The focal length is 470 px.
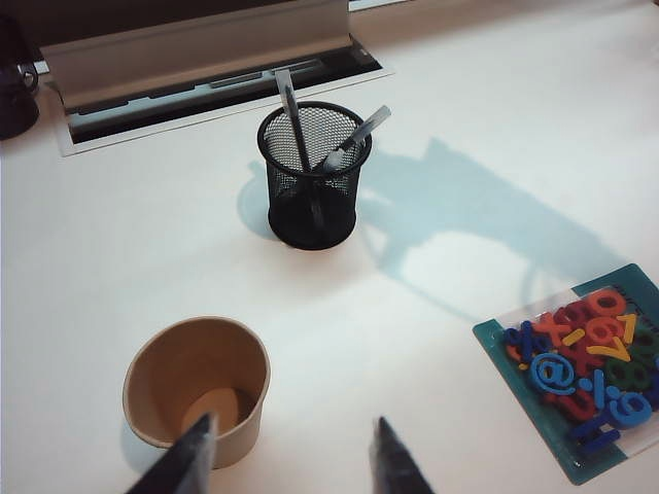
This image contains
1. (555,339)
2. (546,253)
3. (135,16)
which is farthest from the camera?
(135,16)

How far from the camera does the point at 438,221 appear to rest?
0.45 meters

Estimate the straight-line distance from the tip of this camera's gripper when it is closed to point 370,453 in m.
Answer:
0.25

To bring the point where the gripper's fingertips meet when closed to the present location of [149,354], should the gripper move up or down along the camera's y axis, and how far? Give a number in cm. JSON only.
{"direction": "down", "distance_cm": 2.2}

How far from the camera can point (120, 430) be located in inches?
12.65

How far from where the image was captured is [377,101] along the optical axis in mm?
561

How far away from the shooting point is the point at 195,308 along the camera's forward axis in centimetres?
38.1

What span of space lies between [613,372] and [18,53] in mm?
639

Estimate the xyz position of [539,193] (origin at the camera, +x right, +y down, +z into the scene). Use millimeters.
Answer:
(206, -56, 482)

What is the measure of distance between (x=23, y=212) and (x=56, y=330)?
0.448 feet

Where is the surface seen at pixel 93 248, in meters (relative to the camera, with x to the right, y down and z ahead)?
(-0.213, 0.000, 0.409)

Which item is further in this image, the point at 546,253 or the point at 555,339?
the point at 546,253

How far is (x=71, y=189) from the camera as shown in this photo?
448 mm

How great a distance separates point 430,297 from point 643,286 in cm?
19.3

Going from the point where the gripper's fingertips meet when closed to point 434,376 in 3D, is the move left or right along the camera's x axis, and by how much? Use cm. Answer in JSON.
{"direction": "right", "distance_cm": 8.2}

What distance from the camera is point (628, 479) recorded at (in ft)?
1.05

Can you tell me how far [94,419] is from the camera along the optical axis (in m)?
0.33

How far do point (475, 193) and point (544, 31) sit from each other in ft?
1.21

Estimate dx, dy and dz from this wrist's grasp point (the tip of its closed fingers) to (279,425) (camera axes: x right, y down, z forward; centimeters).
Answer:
(-3.2, 8.7, 23.5)

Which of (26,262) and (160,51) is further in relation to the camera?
(160,51)

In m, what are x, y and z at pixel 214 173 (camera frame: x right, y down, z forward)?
(-0.125, -0.076, 0.473)

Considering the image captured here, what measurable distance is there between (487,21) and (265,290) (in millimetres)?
553

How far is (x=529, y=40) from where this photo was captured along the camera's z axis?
0.66 meters

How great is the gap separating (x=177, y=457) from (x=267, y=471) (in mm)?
257

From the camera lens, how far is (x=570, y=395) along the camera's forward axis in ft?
1.12

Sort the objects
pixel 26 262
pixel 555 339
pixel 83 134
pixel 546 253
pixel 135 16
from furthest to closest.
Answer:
pixel 135 16
pixel 83 134
pixel 546 253
pixel 26 262
pixel 555 339

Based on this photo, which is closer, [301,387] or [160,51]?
[301,387]
